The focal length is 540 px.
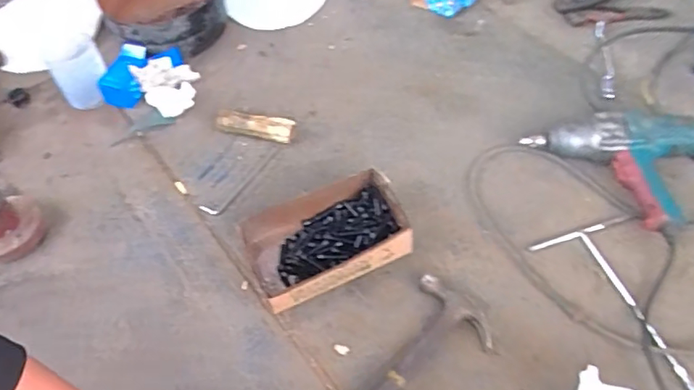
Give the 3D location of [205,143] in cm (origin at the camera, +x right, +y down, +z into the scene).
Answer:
(-25.6, -9.4, 97.9)

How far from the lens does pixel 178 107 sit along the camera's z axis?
1.056 meters

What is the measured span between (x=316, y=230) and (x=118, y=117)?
18.97 inches

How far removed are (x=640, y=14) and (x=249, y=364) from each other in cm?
112.3

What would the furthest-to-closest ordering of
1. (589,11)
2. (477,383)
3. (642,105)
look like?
1. (589,11)
2. (642,105)
3. (477,383)

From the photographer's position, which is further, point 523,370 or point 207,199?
point 207,199

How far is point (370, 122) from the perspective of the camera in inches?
40.83

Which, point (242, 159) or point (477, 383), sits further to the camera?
point (242, 159)

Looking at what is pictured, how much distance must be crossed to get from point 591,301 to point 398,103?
0.510 m

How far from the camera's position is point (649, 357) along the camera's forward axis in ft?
2.360

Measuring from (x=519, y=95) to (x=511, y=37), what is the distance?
19.9cm

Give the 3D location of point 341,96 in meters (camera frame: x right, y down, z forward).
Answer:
(-0.011, -0.197, 1.079)

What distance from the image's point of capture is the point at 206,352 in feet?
2.458

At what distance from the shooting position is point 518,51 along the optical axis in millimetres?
1142

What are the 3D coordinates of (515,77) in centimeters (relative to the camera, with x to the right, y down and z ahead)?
(33.8, -23.5, 108.4)

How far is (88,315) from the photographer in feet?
2.620

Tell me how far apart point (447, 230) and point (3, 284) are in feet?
2.328

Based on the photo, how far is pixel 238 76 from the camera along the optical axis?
45.70 inches

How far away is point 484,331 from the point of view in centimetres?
73.5

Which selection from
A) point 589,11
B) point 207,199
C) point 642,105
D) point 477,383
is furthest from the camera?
point 589,11

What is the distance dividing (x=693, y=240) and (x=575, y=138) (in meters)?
0.240

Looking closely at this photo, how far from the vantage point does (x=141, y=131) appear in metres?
1.008

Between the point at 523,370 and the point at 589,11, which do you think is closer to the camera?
the point at 523,370
